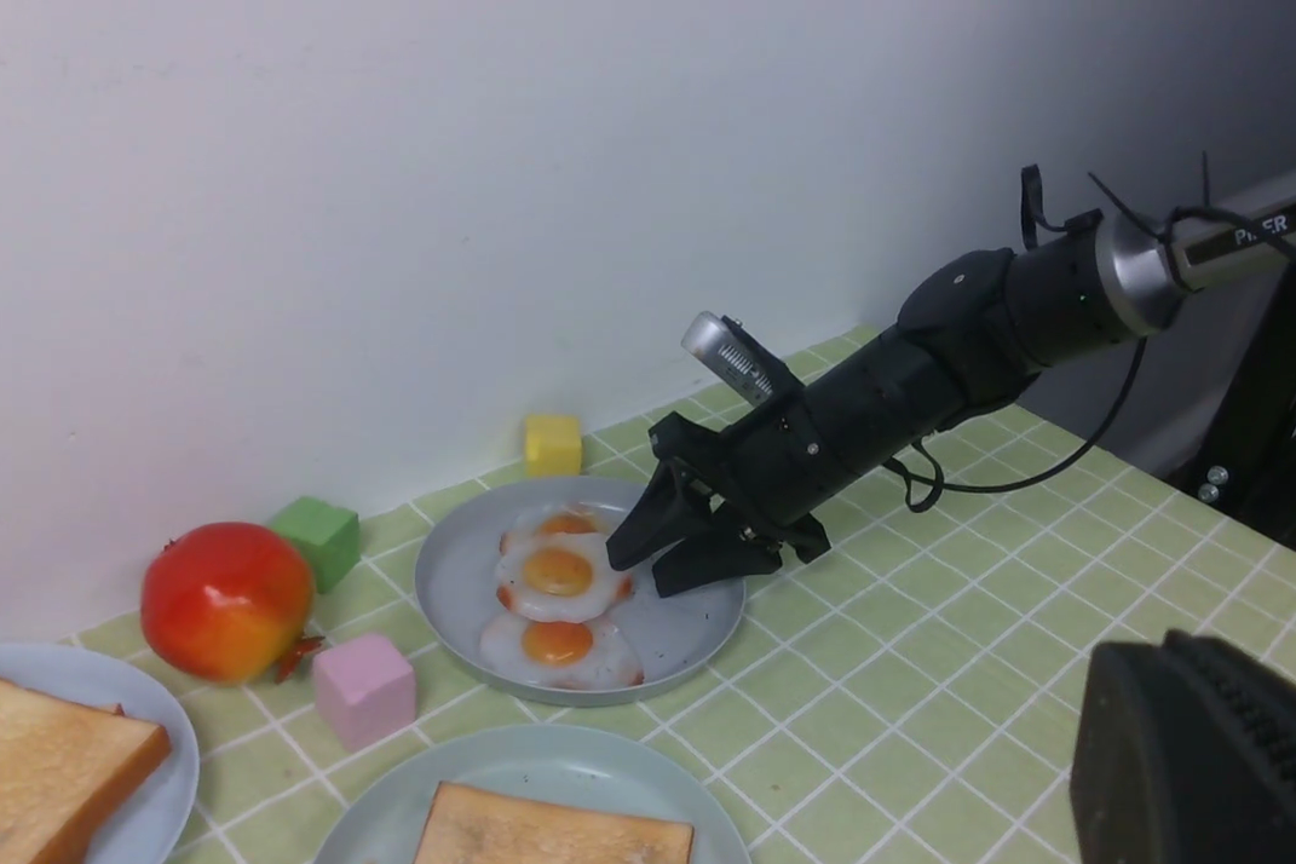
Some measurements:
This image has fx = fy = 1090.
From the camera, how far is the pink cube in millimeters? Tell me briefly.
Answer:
The estimated depth of the pink cube from the camera is 513 mm.
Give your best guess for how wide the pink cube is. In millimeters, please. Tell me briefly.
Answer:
Edge to edge, the pink cube spans 48 mm.
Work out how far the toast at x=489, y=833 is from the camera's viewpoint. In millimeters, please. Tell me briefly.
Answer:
The distance from the camera to the toast at x=489, y=833 is 469 mm.
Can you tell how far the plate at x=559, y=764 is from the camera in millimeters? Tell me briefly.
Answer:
From where the picture was taken, the plate at x=559, y=764 is about 524 mm away.
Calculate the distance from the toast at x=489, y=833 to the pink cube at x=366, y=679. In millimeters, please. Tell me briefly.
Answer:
The estimated distance from the pink cube at x=366, y=679 to the toast at x=489, y=833 is 98 mm.
